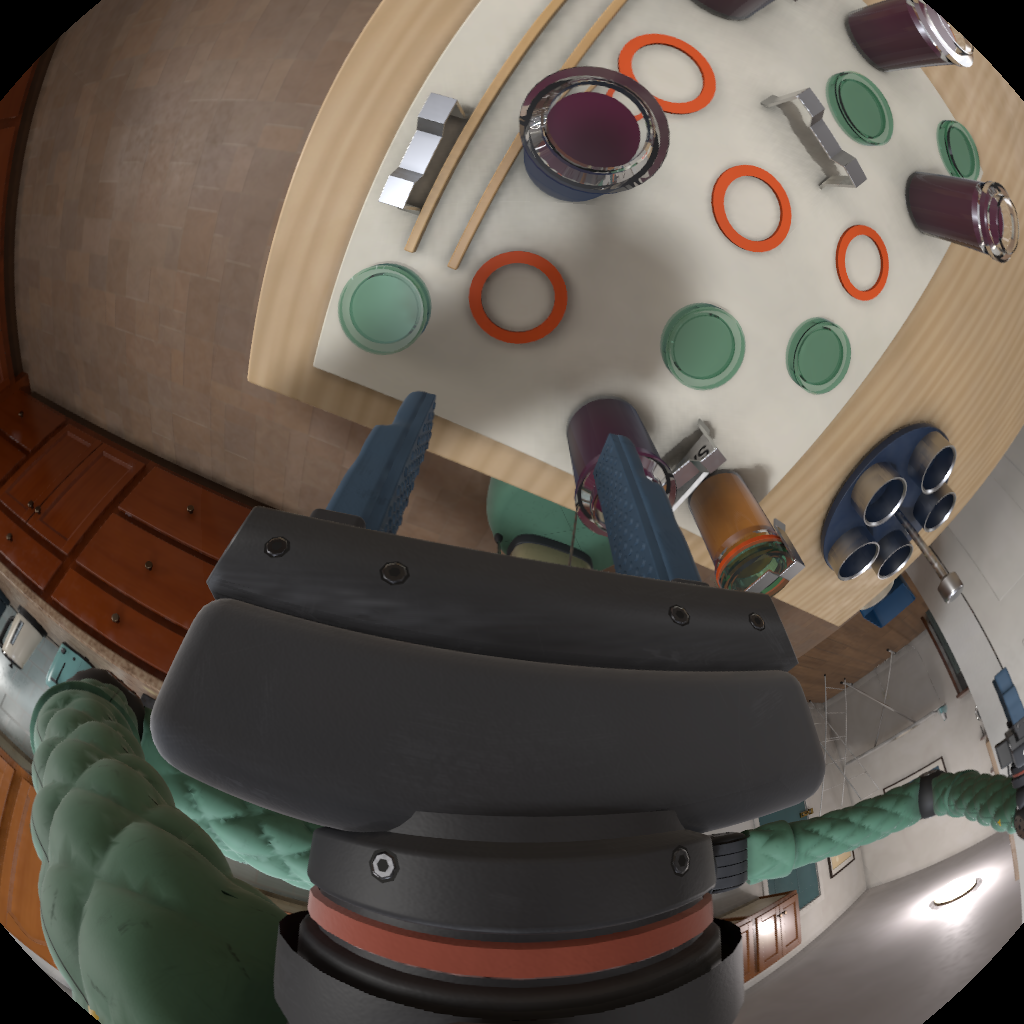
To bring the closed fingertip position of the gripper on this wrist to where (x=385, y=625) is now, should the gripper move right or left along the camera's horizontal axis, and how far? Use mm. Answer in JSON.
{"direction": "left", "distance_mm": 21}

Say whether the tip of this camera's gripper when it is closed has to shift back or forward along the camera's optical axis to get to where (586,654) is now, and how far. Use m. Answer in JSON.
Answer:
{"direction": "back", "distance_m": 0.093}

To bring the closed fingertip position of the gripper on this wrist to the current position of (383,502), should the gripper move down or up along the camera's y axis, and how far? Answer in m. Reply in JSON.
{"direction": "down", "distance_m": 0.028}

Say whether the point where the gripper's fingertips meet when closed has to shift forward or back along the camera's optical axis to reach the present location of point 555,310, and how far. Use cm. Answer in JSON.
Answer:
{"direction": "forward", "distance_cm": 6.7}

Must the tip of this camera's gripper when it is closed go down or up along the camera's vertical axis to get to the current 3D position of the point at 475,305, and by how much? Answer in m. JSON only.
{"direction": "up", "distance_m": 0.094}

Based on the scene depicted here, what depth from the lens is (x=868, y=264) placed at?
0.533 feet

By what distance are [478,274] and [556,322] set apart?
0.182 feet

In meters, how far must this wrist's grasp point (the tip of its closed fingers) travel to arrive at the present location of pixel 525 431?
0.129

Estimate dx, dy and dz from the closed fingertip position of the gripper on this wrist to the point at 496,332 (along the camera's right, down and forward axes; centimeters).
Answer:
(-1.2, -8.1, 7.7)

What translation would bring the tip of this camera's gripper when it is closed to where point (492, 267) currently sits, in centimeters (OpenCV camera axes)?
(-1.4, -11.2, 5.0)

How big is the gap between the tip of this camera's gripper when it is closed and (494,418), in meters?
0.126

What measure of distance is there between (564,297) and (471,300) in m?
0.056

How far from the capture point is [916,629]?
91.77 inches

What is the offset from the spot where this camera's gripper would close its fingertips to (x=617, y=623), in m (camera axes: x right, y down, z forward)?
(0.015, 0.048, -0.087)

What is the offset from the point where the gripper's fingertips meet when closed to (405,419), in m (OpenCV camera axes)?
(-0.036, 0.001, -0.030)

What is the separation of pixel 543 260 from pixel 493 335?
56mm

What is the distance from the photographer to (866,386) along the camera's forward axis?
0.234 m

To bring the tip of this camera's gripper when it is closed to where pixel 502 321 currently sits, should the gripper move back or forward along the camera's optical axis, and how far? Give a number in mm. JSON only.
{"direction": "forward", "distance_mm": 75}

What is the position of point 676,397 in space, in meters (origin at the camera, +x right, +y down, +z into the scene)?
(0.115, -0.080, 0.253)

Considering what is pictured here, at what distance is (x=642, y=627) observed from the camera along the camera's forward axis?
0.206 ft
